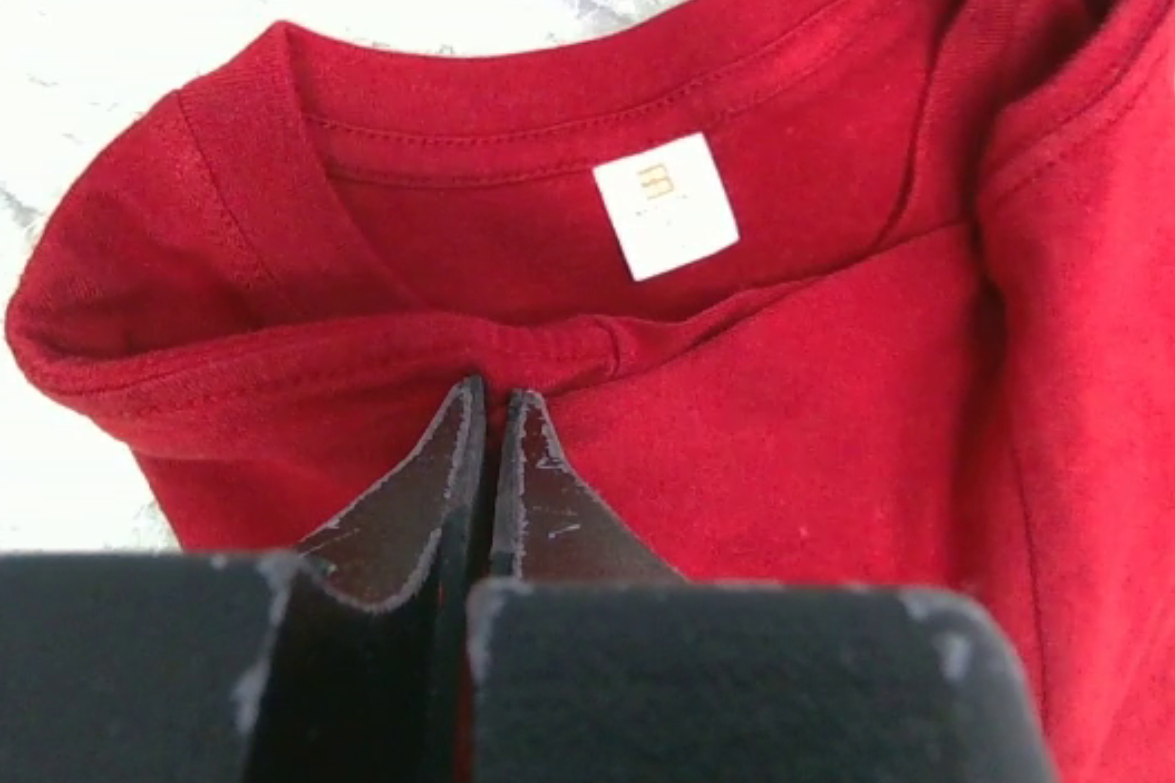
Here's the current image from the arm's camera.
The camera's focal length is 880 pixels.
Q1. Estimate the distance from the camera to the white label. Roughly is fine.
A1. ~18 centimetres

